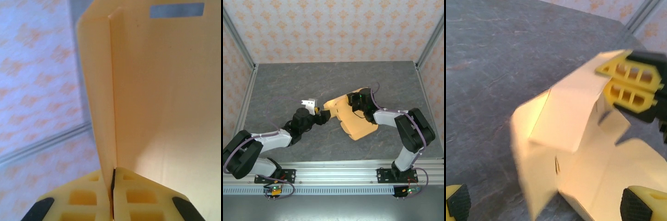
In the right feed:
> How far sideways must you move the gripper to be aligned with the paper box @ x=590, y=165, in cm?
For the paper box @ x=590, y=165: 5.6 centimetres right.
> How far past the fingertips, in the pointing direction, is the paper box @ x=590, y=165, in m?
0.151 metres from the fingertips.
